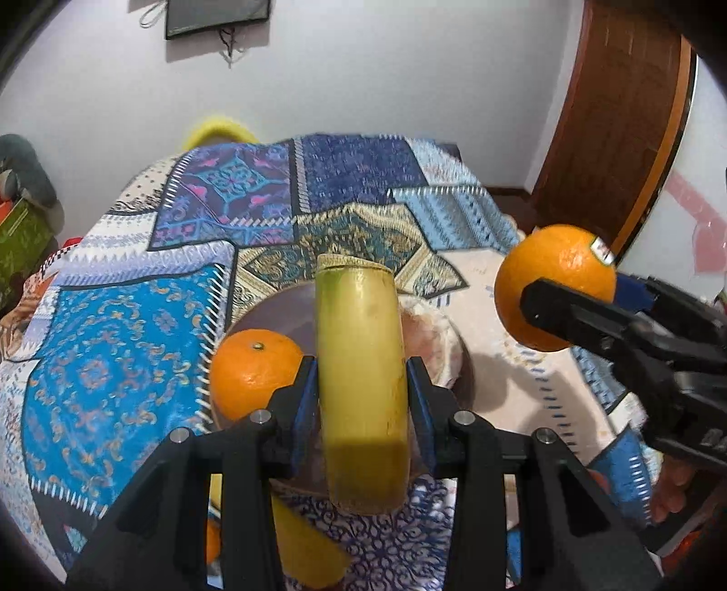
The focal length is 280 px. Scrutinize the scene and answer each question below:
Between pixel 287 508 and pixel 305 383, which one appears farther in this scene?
pixel 287 508

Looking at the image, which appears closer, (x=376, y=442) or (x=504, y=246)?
(x=376, y=442)

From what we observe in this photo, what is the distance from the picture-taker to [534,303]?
0.09 m

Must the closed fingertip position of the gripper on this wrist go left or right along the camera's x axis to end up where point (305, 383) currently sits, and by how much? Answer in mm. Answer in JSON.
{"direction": "left", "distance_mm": 21}

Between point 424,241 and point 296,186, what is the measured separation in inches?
8.23

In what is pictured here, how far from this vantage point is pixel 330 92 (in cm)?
95.5

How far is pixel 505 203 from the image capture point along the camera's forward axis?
1.76m

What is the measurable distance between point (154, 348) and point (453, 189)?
45.6 centimetres

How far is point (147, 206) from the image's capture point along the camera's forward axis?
28.7cm

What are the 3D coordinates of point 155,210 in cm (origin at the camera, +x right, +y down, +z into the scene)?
(-28.3, -11.1, 28.8)

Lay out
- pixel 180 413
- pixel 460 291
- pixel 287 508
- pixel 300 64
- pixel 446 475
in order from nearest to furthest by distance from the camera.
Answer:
pixel 446 475, pixel 287 508, pixel 180 413, pixel 460 291, pixel 300 64

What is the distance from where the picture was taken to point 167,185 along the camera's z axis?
1.008 ft

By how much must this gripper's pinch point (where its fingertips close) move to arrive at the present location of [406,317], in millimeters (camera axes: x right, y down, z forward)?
(33, -15, 89)

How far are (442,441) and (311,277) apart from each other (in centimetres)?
25.1

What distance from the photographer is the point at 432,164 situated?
44.4 cm

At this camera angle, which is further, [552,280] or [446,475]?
[552,280]

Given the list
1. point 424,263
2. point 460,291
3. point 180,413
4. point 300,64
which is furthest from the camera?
point 300,64

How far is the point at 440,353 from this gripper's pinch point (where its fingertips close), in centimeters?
7.6

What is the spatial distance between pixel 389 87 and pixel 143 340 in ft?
4.30

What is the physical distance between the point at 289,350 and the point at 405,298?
0.361 feet

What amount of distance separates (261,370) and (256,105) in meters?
1.15

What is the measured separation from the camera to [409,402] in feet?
0.34

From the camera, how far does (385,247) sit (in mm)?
319

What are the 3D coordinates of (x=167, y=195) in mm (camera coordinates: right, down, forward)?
(-274, -135, 301)

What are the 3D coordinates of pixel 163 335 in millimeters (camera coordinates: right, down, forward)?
(-183, 38, 204)

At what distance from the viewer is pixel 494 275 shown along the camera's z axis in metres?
0.29

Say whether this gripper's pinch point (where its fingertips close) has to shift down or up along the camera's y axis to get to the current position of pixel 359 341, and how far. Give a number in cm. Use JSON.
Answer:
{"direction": "up", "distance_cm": 1.8}
